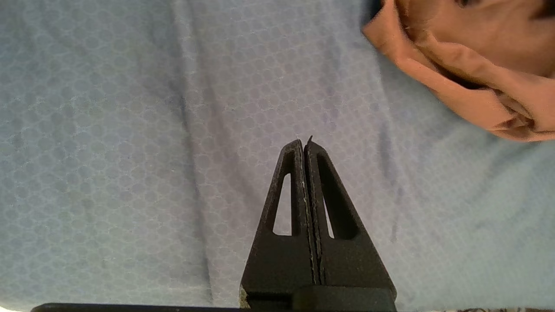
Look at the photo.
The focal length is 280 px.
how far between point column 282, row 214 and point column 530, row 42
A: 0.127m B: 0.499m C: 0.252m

C

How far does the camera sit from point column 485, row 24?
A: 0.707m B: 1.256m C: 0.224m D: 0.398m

C

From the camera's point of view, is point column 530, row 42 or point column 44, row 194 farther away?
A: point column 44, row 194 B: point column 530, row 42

B

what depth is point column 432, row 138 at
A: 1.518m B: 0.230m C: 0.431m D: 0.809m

B

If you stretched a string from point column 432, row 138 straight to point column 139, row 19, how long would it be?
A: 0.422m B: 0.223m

B

